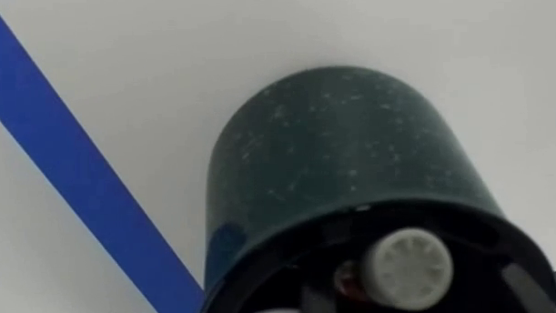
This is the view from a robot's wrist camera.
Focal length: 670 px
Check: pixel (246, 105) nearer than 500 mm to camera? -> yep
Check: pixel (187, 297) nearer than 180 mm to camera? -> nope
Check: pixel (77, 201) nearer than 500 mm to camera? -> yep
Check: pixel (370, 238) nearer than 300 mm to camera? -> yep
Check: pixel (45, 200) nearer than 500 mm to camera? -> yep
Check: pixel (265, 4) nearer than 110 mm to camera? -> nope
